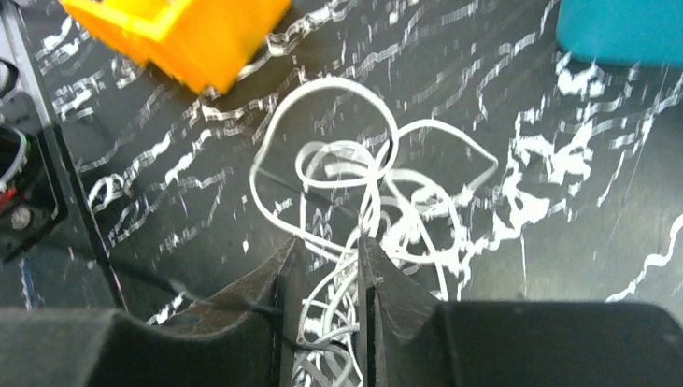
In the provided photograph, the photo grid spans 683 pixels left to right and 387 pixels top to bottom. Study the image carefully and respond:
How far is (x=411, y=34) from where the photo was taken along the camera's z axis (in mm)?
290

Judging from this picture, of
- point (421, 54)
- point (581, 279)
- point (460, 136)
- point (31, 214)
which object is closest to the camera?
point (581, 279)

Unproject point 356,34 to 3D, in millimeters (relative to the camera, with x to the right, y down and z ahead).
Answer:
(12, -121, 308)

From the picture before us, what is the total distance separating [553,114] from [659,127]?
0.052m

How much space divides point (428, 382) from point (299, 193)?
232 millimetres

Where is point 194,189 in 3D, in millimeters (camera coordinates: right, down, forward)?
(-110, -3, 305)

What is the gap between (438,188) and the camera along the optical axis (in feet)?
0.782

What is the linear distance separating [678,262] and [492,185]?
9.2cm

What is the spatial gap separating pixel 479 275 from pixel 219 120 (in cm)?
22.8

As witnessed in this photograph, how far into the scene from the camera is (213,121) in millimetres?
326

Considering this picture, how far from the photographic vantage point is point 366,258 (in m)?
0.117

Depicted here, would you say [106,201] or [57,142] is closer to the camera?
[106,201]

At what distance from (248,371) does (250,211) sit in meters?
0.218

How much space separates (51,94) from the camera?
1.400ft

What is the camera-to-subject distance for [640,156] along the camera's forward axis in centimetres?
20.6

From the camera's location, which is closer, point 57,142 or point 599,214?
point 599,214

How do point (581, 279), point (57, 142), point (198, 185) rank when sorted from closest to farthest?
point (581, 279)
point (198, 185)
point (57, 142)

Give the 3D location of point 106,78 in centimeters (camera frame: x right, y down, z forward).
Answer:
(-23.3, -11.4, 40.4)

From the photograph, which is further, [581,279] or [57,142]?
[57,142]

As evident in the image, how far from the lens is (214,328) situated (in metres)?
0.066

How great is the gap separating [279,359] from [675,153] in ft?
0.725

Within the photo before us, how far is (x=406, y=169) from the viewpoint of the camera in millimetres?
250

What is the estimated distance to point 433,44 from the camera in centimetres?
28.0
